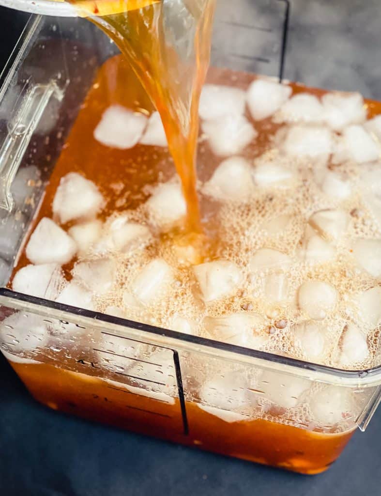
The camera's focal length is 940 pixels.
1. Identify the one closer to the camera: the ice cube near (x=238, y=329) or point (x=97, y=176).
the ice cube near (x=238, y=329)
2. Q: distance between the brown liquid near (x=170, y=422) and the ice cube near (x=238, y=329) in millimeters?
71 mm
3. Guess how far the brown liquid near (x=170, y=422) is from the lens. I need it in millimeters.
537 mm
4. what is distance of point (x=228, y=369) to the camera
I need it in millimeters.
471 mm
